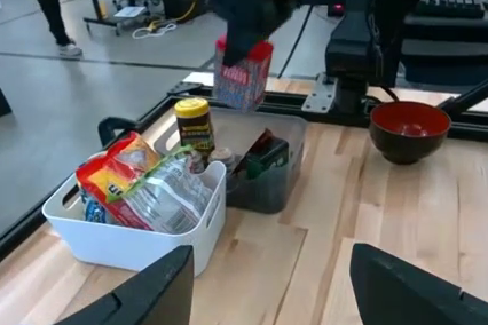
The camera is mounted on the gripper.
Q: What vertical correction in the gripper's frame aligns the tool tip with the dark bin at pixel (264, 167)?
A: For the arm to point straight at the dark bin at pixel (264, 167), its up/down shift in the tool frame is 7.2 centimetres down.
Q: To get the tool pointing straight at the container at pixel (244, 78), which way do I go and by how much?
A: Shift it 0.5 centimetres to the left and 3.4 centimetres up.
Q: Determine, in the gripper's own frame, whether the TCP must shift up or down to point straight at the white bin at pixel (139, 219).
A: To aim directly at the white bin at pixel (139, 219), the end effector must shift, in its own frame, down.
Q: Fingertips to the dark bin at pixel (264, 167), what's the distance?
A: About 36.3 centimetres from the dark bin at pixel (264, 167).
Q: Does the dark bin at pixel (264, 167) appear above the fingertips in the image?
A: Yes.
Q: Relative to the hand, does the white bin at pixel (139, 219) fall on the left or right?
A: Left, judging by the image.
